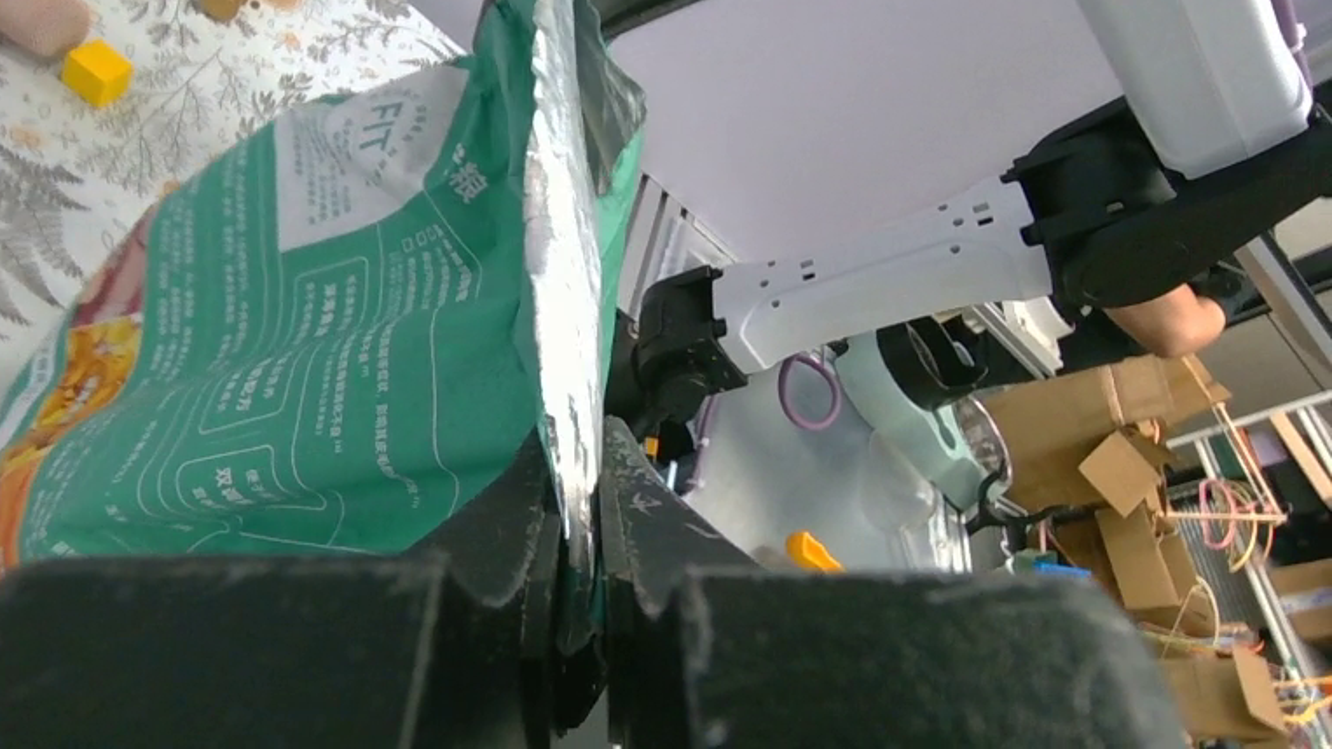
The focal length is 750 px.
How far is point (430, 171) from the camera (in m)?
0.207
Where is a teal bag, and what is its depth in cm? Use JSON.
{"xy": [377, 247], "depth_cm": 20.7}
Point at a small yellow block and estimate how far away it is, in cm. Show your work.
Location: (95, 68)
Edges: (78, 93), (115, 51)
Size in the image = √((115 - 78)² + (93 - 51)²) = 56 px
Actual size ≈ 3.4 cm
Distance from the camera = focal length · actual size / size in the image = 750 · 3.4 / 56 = 45.5 cm
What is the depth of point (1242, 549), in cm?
333.8
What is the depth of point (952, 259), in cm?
42.8
